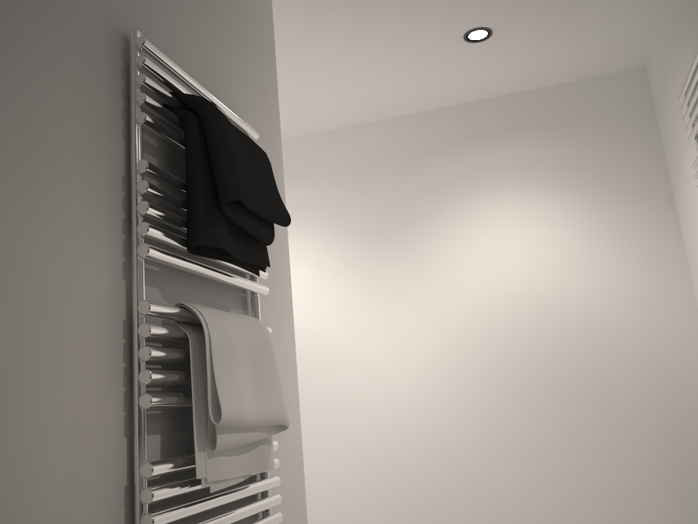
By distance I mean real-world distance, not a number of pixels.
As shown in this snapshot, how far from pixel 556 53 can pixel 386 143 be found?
85 centimetres

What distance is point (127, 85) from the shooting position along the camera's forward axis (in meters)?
1.17

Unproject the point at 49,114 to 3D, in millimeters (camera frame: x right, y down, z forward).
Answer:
(-417, -205, 961)

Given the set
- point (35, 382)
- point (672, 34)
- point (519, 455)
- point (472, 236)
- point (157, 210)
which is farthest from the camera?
point (472, 236)

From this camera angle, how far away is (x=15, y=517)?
82 cm

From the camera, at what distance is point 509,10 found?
2373 millimetres

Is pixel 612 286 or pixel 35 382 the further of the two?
pixel 612 286

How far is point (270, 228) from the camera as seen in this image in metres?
1.40

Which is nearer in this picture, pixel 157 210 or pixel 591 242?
pixel 157 210

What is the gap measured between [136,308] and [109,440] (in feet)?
0.64

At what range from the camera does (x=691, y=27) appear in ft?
6.85

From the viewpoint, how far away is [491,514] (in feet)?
9.13

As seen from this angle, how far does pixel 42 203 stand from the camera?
3.04 ft

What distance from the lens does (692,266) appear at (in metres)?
2.67

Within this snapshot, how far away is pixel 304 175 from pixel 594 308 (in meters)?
1.41

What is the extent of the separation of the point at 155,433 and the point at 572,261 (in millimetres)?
2144

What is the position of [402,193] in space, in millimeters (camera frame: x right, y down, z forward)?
(242, -306, 3115)

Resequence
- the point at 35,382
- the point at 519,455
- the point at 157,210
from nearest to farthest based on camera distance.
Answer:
the point at 35,382 → the point at 157,210 → the point at 519,455

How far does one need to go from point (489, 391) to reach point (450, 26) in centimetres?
144

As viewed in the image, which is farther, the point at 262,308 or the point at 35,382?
the point at 262,308

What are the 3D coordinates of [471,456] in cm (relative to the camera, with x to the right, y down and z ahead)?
(49, 78, 284)

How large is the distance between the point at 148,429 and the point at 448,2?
1765 mm

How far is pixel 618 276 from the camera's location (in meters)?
2.79
